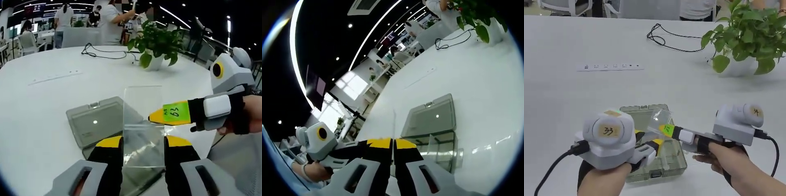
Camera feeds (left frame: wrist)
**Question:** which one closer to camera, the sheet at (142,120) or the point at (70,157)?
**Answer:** the sheet at (142,120)

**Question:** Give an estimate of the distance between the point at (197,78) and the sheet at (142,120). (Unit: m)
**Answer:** 0.852 meters

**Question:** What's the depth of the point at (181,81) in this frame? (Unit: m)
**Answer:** 0.611 meters

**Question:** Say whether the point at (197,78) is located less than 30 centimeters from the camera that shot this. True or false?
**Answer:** false

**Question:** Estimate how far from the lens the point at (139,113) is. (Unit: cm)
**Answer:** 12.9 centimeters

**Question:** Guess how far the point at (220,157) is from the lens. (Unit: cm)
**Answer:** 17.4 centimeters

